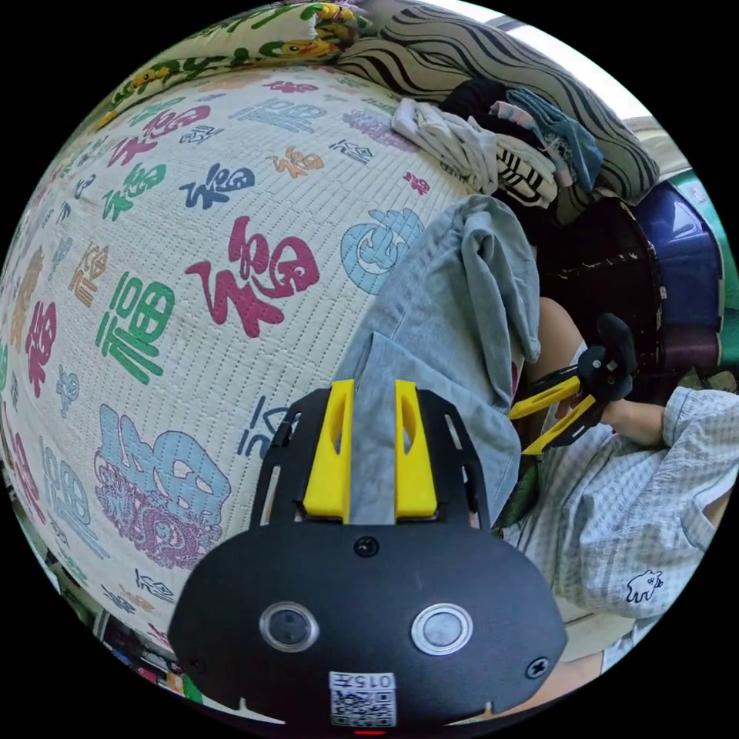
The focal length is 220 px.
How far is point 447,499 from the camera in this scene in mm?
63

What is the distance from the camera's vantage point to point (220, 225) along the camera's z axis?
17.8 centimetres

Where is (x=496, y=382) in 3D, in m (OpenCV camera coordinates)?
(0.205, 0.008, 0.324)

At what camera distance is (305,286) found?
221 millimetres

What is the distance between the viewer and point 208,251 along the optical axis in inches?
6.89

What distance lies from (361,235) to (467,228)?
0.549 feet

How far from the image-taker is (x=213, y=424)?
0.182 metres

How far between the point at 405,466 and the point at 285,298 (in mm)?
209

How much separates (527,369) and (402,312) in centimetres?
42.1

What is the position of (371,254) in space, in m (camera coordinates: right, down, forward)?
(-0.001, -0.160, 0.255)

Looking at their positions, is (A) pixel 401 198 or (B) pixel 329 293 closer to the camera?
(B) pixel 329 293

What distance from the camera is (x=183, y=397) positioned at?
17.0cm

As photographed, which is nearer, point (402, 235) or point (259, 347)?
point (259, 347)

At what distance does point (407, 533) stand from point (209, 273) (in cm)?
27.3

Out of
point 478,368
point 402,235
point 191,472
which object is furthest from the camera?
point 478,368

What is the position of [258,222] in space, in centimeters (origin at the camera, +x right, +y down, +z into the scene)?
(-13.5, -18.3, 19.6)

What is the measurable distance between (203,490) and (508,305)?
0.501 metres

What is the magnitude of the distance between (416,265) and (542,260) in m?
0.738

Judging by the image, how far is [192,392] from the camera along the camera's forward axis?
174mm

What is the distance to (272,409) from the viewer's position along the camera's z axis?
208mm

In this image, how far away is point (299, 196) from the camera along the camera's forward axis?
8.48 inches

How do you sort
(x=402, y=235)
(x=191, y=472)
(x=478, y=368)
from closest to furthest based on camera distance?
(x=191, y=472) → (x=402, y=235) → (x=478, y=368)

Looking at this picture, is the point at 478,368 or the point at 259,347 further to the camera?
the point at 478,368
